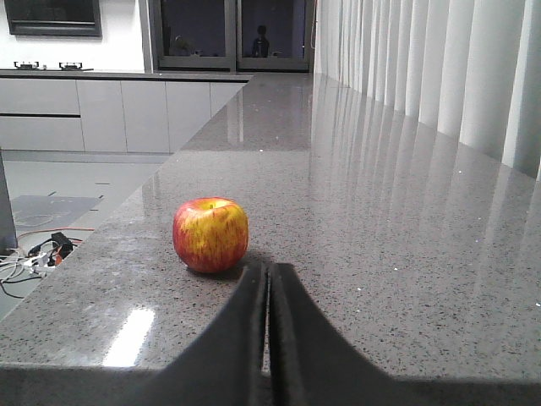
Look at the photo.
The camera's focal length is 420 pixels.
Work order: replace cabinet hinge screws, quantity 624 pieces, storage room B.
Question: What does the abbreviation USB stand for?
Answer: Universal Serial Bus

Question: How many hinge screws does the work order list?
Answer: 624 pieces

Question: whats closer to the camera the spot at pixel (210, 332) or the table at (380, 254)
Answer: Between the spot at pixel (210, 332) and the table at (380, 254), the one that comes first in depth is the spot at pixel (210, 332).

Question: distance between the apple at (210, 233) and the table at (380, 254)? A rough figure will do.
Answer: The distance of the apple at (210, 233) from the table at (380, 254) is about 0.19 meters.

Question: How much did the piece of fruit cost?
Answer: The photo can't tell me that.

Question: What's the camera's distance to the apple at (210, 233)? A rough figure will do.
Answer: The distance between the camera and the apple at (210, 233) comes out to 0.37 meters.

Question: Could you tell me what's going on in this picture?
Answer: A red and yellow apple sits on a long, glossy, speckled grey counter in front of a dark gripper, with white cabinets and dark windows in the background.

